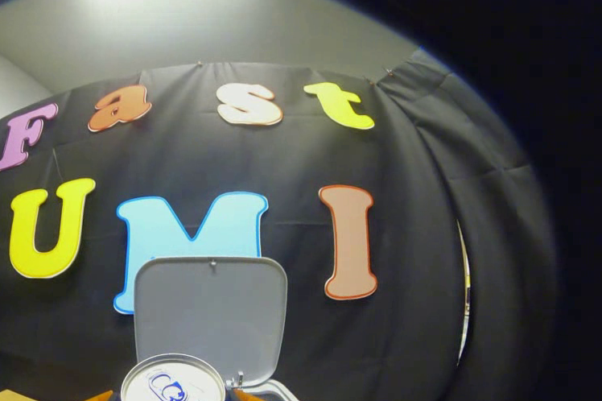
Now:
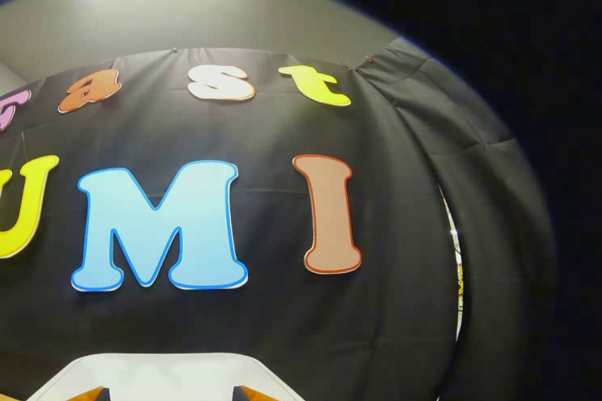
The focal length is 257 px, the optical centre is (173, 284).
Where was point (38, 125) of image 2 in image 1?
[69, 143]
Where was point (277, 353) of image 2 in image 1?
[295, 370]
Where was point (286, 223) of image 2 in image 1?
[311, 253]
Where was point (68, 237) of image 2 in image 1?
[108, 261]
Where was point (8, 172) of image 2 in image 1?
[43, 192]
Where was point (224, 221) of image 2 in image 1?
[255, 253]
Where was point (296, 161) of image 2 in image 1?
[322, 192]
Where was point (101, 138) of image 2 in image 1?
[136, 164]
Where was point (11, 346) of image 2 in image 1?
[51, 358]
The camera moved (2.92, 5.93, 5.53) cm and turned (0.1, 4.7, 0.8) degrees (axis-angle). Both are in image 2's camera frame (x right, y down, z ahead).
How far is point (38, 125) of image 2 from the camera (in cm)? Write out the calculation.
Same point in image 1: (69, 143)
Lens distortion: too large to triangulate
Depth: about 55.5 cm
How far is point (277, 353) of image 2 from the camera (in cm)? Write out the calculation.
Same point in image 1: (295, 370)
Lens distortion: too large to triangulate
Depth: about 48.9 cm
